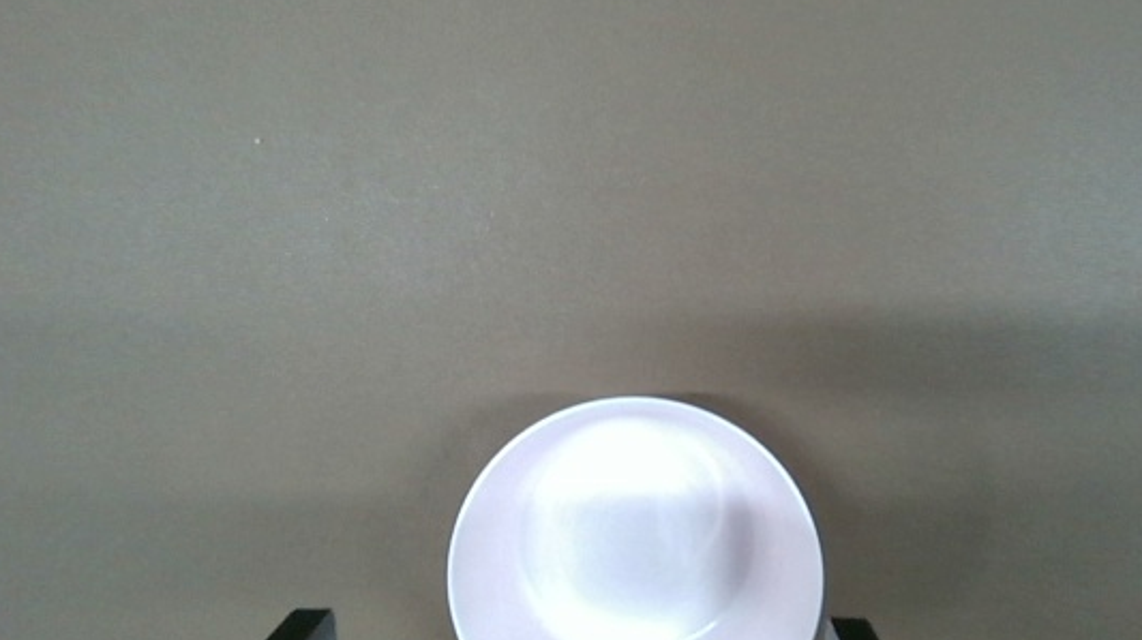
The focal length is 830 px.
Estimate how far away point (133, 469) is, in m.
0.304
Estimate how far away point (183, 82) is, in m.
0.296
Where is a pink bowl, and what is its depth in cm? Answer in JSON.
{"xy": [633, 578], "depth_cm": 30.5}
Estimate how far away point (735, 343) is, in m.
0.300
